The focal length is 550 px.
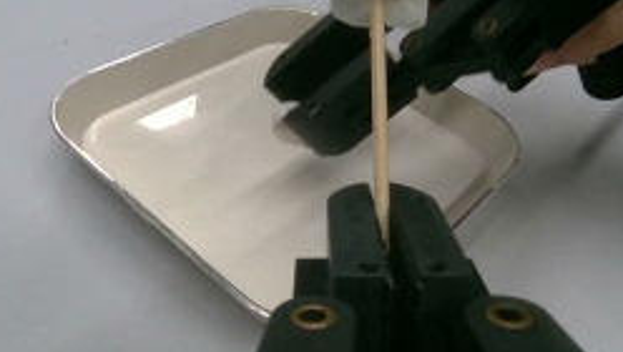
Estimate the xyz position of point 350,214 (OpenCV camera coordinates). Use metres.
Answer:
(0.007, 0.007, 0.097)

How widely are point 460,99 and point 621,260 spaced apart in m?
0.096

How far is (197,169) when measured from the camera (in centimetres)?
21.6

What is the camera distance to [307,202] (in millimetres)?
211

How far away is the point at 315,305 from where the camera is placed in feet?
0.237

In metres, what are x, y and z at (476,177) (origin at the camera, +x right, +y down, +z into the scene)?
(0.072, 0.001, 0.237)

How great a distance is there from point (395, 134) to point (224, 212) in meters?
0.091

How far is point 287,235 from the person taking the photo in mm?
198

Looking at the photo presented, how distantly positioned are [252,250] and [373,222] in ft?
0.341

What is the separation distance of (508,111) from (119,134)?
19.0 centimetres

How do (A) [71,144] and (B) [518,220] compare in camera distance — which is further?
(B) [518,220]

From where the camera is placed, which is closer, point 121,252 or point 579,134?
point 121,252

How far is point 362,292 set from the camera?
0.256ft

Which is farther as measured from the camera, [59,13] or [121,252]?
[59,13]

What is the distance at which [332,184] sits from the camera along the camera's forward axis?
22.1 cm

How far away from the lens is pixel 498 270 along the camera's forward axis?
0.665 feet

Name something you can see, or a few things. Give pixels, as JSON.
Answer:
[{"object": "skewer", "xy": [378, 134]}]

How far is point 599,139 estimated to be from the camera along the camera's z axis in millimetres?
276
